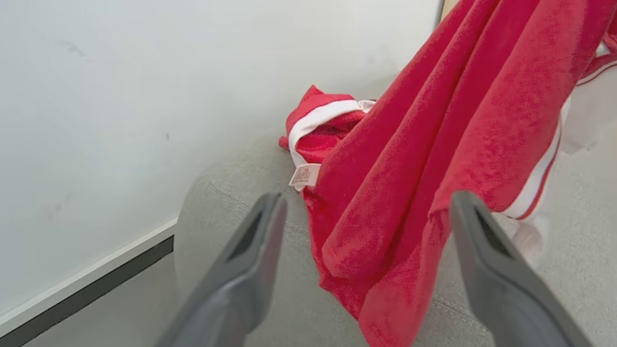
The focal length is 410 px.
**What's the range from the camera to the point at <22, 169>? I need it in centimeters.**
58.5 centimeters.

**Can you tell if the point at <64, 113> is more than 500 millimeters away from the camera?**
Yes.

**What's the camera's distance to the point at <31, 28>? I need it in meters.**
0.530 meters.

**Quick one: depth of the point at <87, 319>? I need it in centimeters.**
72.5 centimeters.

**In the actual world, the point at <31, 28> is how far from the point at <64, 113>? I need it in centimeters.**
11.9 centimeters.

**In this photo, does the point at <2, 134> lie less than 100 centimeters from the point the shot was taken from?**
Yes.

